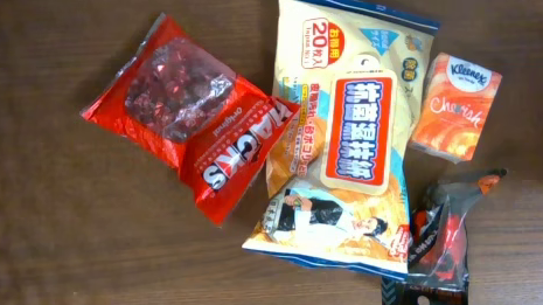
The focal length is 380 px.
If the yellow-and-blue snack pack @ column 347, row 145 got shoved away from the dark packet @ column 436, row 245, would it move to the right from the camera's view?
no
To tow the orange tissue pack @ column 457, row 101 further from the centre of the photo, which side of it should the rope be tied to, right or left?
right
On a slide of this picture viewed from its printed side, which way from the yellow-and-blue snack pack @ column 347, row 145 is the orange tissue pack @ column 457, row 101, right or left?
right
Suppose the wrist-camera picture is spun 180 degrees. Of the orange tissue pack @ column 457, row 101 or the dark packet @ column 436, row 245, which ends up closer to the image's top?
the dark packet
